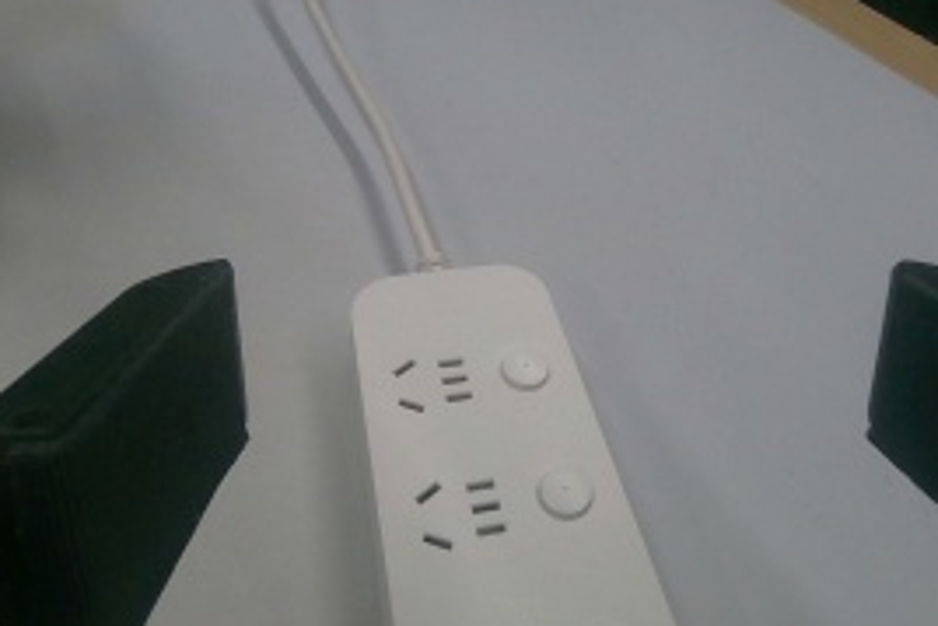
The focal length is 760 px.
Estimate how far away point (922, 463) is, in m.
0.088
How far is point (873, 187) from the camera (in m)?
0.363
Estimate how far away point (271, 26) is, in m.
0.429
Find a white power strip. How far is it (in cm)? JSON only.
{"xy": [519, 582], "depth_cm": 18.8}
